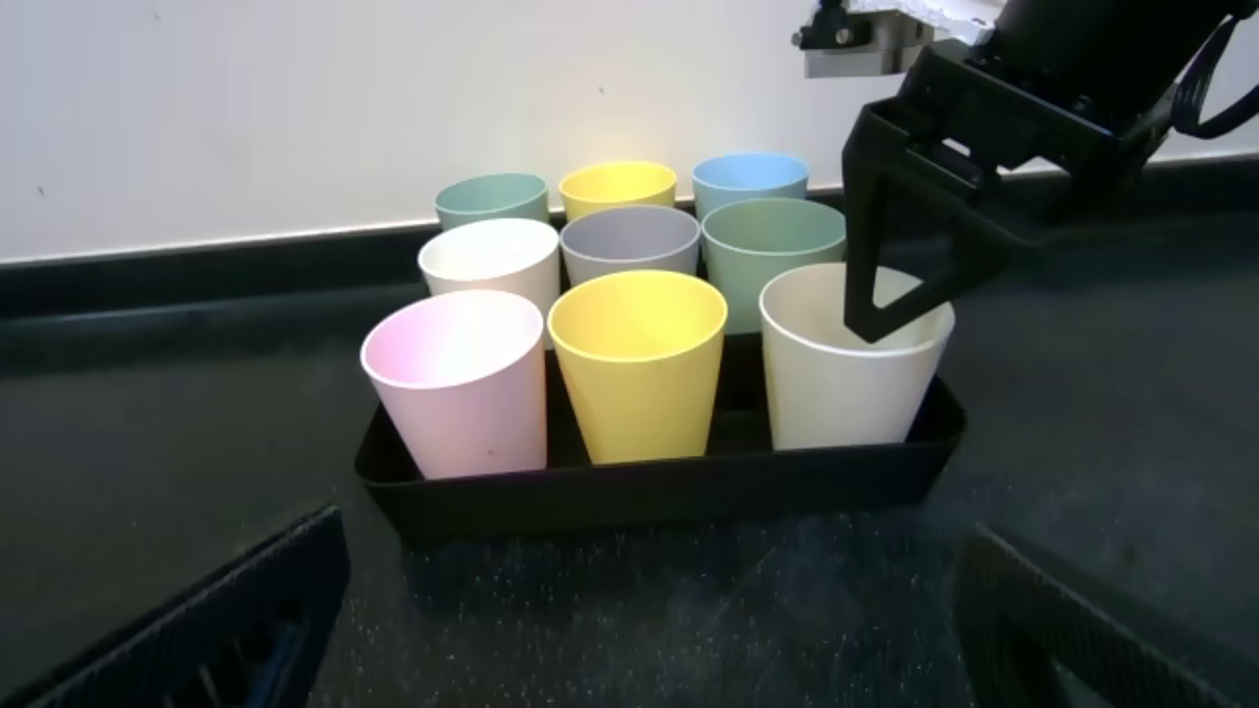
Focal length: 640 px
With pixel x increasing to the right, is the white cup near (846,384)'s x-coordinate minus the image centre's x negative or positive? positive
Would turning the camera left reduce the error in centring the white cup near (846,384)? no
